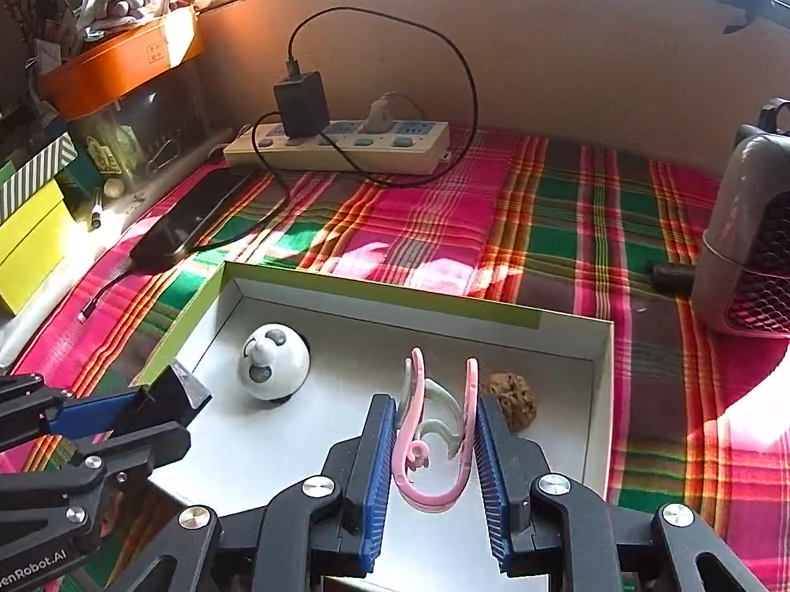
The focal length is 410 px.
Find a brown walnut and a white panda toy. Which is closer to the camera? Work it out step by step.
Brown walnut: at (517, 398), depth ≈ 18.2 cm
White panda toy: at (273, 361), depth ≈ 21.2 cm
Compare the depths: 18.2 < 21.2
Answer: brown walnut
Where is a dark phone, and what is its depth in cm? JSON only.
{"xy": [200, 217], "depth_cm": 33.7}
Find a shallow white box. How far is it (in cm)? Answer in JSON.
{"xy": [600, 411], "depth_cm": 17.8}
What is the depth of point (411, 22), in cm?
37.2
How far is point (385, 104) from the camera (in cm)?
38.4
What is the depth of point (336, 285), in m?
0.232
